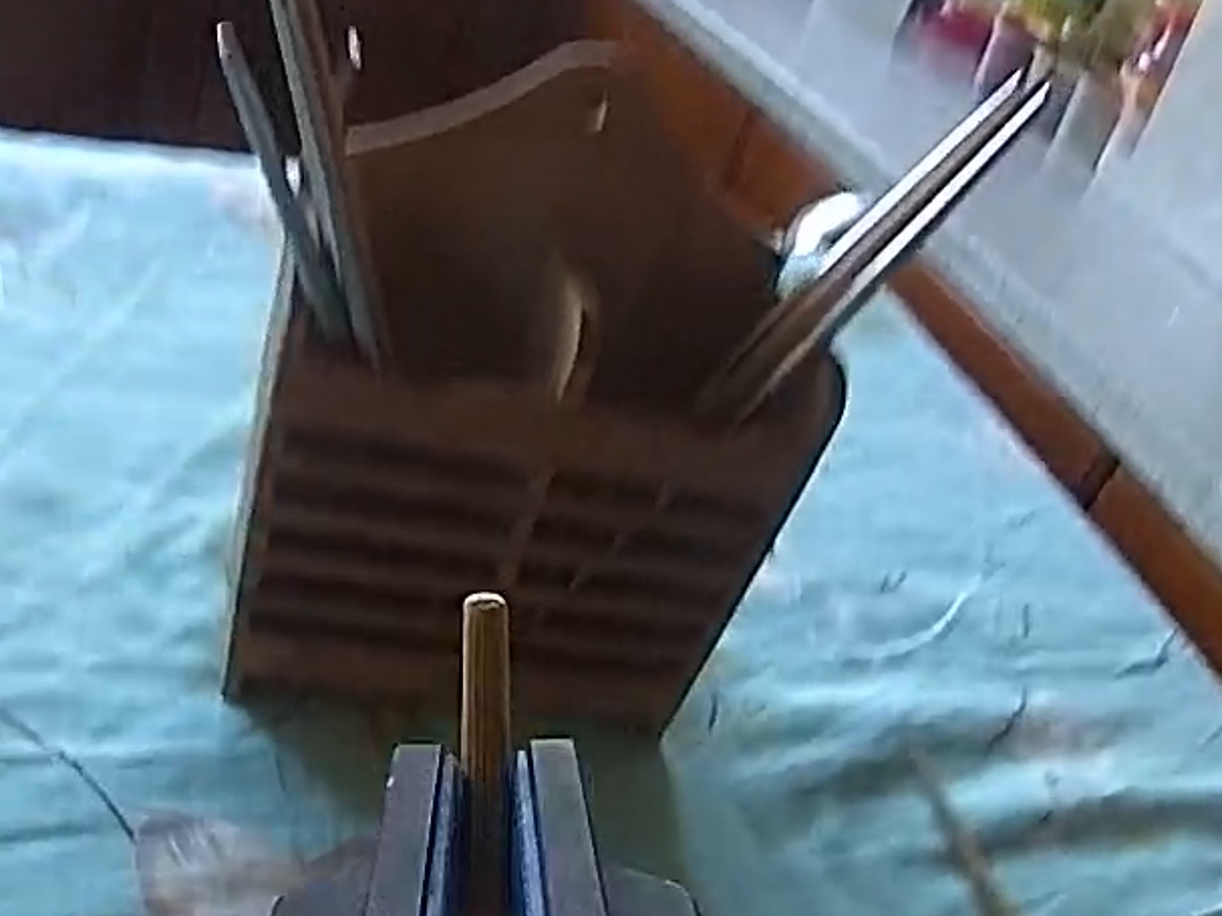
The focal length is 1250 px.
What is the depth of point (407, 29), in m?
1.309
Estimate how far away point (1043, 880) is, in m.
0.373
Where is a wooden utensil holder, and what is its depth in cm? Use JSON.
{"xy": [389, 498], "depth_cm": 31.6}
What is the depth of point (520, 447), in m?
0.311
